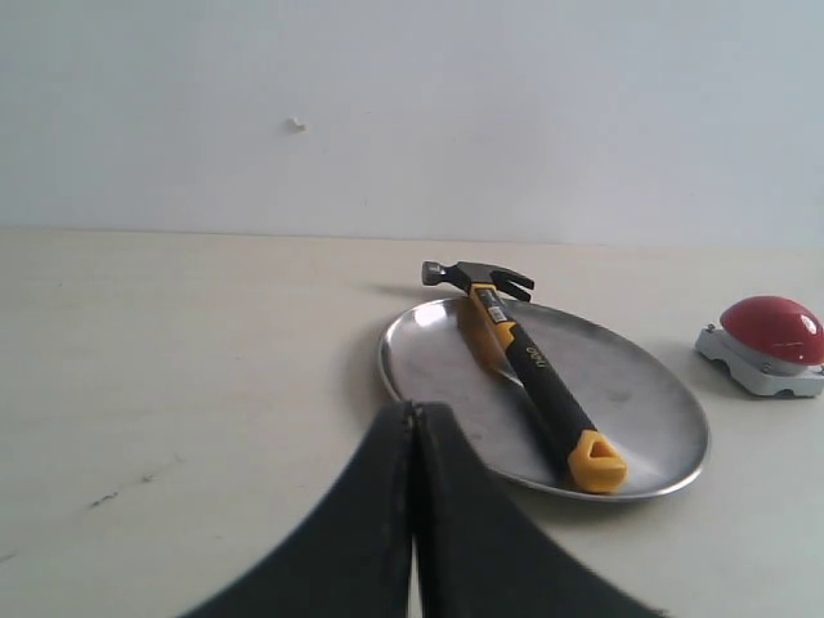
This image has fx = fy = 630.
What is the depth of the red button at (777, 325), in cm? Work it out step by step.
Real size ~ 5.4 cm
Edge pixels: (767, 353), (787, 299)
Apparent size = sqrt((787 - 767)**2 + (353 - 299)**2) = 58 px
Distance from the camera = focal length * real size / apparent size = 630 * 5.4 / 58 = 58.7 cm
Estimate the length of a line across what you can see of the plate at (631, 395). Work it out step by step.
Real size ~ 25.6 cm
Edge pixels: (380, 344), (707, 453)
Apparent size = sqrt((707 - 380)**2 + (453 - 344)**2) = 345 px
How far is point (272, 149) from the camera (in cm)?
64.8
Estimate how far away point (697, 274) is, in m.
0.819
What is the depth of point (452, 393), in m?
0.492
